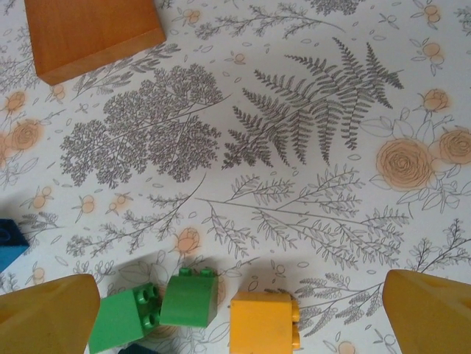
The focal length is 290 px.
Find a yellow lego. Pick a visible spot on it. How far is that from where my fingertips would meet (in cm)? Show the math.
Where the fingertips would meet: pixel (241, 286), depth ≈ 9.3 cm
Yellow lego: pixel (263, 328), depth ≈ 17.4 cm
Ahead = object depth - fingertip depth = 17.4 - 9.3 = 8.1 cm
Right of the fingertips ≈ 1.5 cm
Down from the fingertips ≈ 5.7 cm
Straight-line distance = √(ahead² + right² + down²) = √(8.1² + 1.5² + 5.7²) = 10.0 cm
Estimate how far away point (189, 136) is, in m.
0.243
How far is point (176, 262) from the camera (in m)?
0.222
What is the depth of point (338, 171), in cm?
22.0
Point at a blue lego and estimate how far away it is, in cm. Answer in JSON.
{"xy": [13, 243], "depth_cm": 22.9}
